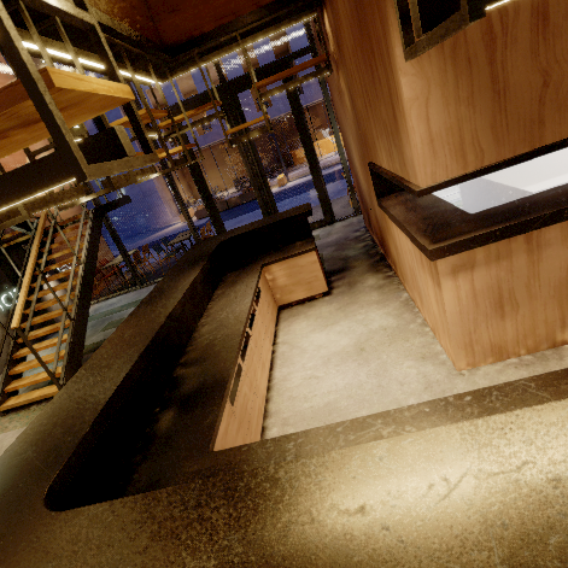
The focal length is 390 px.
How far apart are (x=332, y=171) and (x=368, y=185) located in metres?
16.4

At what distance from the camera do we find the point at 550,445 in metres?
1.17

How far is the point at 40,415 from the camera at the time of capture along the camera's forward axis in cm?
261

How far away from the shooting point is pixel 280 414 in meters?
3.64

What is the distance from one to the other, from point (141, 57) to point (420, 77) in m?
3.50

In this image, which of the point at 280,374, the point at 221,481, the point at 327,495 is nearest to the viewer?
the point at 327,495

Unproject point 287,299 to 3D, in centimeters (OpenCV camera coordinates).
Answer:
(6, 26, 580)

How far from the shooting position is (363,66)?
145 inches

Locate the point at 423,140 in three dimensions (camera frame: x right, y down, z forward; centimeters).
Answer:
(95, -96, 270)

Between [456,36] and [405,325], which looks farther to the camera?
[405,325]

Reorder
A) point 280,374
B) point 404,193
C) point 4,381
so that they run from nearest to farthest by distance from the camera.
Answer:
point 280,374 → point 404,193 → point 4,381

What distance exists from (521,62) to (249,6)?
12.2ft

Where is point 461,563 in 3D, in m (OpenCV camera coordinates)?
(0.46, 0.73, 0.95)

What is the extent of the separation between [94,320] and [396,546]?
9.44 m

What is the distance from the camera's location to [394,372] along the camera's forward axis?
364cm

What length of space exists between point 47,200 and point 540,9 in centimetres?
320

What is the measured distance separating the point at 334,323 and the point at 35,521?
377cm

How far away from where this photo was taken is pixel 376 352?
159 inches

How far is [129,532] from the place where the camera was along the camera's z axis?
1406mm

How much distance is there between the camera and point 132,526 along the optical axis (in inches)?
56.3

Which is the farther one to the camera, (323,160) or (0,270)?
(323,160)

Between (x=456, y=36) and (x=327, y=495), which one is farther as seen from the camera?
(x=456, y=36)

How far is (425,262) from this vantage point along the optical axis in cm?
342
